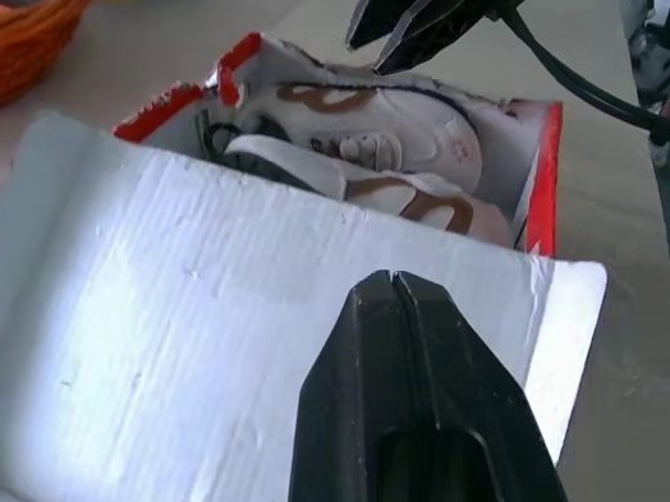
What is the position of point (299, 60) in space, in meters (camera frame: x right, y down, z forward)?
(-0.021, -0.115, 0.308)

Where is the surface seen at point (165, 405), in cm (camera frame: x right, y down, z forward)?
(-5.7, 5.2, 16.8)

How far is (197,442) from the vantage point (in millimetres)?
163

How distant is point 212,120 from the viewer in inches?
10.90

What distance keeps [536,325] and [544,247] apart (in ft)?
0.11

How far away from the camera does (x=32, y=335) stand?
0.19 meters

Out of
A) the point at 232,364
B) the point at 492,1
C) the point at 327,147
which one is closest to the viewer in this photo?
the point at 232,364

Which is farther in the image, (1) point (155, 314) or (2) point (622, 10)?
(2) point (622, 10)

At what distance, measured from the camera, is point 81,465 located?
16.9cm

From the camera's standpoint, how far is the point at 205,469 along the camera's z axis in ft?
0.53

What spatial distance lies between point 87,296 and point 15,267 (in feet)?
0.11

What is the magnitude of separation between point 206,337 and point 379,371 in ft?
0.40

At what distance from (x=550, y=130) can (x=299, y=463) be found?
23.7cm

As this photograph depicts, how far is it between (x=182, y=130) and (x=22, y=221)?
0.09m

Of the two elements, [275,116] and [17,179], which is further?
[275,116]

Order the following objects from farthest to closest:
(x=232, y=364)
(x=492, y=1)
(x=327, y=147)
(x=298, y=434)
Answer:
(x=327, y=147) → (x=492, y=1) → (x=232, y=364) → (x=298, y=434)

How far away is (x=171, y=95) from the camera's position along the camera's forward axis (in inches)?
9.67

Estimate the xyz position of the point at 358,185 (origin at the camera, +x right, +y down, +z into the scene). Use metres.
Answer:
(0.011, -0.030, 0.238)

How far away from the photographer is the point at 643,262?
12.07 inches

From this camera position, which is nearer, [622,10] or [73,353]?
[73,353]

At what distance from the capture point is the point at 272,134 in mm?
292

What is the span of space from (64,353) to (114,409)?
0.03 metres

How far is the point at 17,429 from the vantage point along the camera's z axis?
179 mm
